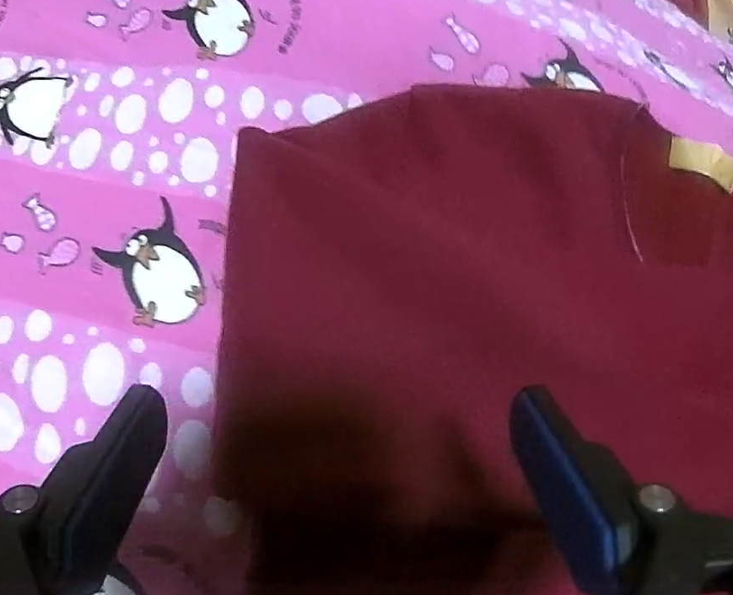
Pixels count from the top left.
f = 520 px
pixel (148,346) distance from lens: 19.5 cm
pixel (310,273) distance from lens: 20.0 cm
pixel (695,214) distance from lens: 22.4 cm
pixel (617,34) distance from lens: 28.0 cm
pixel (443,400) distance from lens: 18.1 cm
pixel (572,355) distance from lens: 19.7 cm
